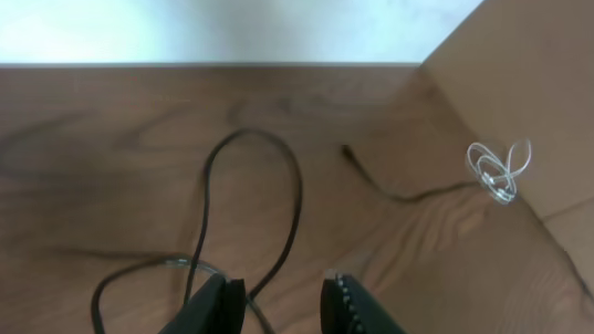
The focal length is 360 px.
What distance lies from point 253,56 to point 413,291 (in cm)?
37.8

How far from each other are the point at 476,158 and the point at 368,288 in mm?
438

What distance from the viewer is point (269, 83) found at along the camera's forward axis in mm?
517

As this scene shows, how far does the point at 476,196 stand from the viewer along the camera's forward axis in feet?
2.111

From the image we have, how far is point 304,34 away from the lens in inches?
20.78

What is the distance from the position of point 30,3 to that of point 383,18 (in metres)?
0.485

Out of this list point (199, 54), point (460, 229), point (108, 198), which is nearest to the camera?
point (108, 198)

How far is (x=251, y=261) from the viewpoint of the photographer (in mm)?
354

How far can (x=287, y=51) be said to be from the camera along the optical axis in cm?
54.1

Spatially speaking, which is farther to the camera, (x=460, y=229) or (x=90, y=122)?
(x=460, y=229)

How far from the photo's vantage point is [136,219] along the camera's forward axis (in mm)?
317

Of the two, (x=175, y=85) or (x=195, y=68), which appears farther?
(x=195, y=68)

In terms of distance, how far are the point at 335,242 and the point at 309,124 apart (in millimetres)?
177

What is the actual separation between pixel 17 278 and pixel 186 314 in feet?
0.854

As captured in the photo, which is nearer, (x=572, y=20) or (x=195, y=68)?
(x=195, y=68)

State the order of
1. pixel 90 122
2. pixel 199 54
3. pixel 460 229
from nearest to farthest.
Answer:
pixel 90 122
pixel 199 54
pixel 460 229

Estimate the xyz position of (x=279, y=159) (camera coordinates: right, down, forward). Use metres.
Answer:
(-0.022, -0.009, 0.446)

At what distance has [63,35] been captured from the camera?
339mm

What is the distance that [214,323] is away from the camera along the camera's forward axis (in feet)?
0.247

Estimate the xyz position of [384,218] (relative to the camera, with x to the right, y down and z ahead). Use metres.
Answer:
(0.117, 0.069, 0.488)

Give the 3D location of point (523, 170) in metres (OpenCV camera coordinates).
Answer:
(0.448, 0.008, 0.723)

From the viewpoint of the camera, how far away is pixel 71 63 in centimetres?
36.7

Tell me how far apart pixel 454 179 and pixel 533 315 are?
0.233m
